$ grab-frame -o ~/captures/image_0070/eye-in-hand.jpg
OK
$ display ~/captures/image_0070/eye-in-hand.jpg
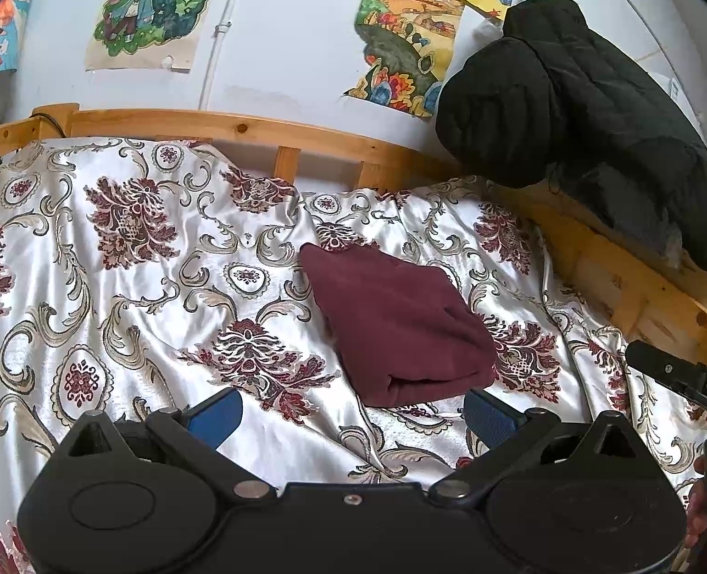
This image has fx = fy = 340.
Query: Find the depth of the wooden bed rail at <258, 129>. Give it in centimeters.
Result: Approx. 62 centimetres
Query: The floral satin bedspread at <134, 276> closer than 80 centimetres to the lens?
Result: Yes
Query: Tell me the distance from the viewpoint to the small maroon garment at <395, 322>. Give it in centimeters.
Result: Approx. 40 centimetres
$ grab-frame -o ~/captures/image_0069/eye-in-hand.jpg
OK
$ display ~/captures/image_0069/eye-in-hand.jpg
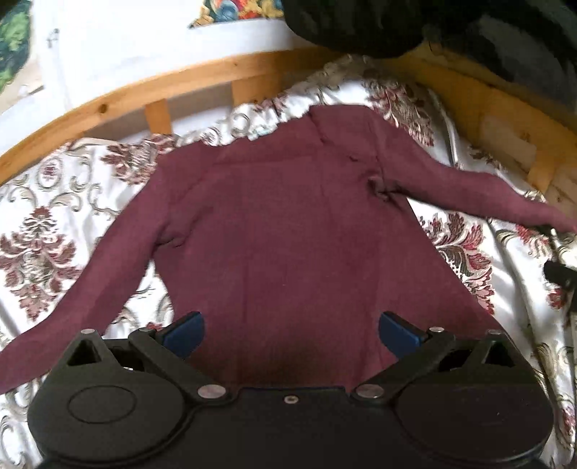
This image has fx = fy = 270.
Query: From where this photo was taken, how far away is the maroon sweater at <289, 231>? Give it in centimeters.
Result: Approx. 34 centimetres
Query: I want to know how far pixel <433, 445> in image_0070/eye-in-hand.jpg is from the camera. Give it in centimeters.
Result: Approx. 28 centimetres
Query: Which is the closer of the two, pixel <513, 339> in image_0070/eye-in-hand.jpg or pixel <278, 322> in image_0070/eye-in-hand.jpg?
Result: Pixel <278, 322> in image_0070/eye-in-hand.jpg
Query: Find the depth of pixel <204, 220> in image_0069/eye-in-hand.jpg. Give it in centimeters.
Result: Approx. 34 centimetres
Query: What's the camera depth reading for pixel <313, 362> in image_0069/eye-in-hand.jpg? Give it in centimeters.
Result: Approx. 23 centimetres
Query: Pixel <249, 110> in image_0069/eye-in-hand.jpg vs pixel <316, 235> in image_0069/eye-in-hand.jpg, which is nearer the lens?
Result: Pixel <316, 235> in image_0069/eye-in-hand.jpg
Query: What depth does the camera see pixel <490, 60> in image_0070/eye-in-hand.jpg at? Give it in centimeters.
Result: Approx. 48 centimetres
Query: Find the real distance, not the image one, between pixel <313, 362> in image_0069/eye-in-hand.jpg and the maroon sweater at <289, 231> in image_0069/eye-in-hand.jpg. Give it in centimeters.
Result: Approx. 17 centimetres
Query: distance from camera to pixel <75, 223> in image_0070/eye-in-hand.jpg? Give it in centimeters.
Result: Approx. 31 centimetres
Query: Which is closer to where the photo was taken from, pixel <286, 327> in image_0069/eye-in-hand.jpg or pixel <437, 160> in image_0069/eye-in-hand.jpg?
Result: Pixel <286, 327> in image_0069/eye-in-hand.jpg
